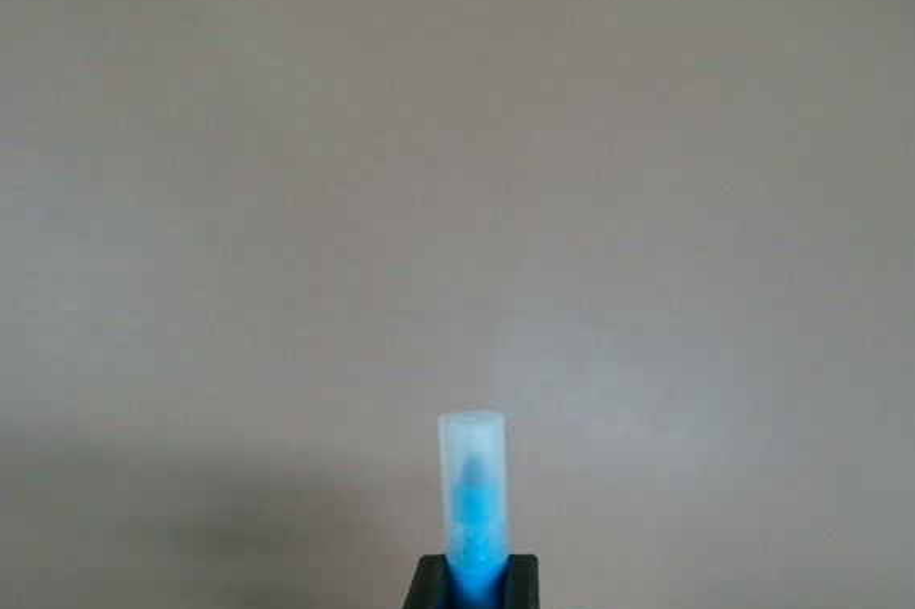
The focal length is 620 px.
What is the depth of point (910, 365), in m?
0.390
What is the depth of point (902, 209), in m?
0.401
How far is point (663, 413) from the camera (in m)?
0.368
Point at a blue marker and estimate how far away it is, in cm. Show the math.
Position in the image: (470, 434)
Opposite edges: (450, 580), (501, 578)
Size in pixels = √((501 − 450)² + (580 − 578)²) = 51 px
True size ≈ 1.2 cm
Depth = focal length × true size ÷ size in pixels = 620 × 1.2 ÷ 51 = 14.6 cm
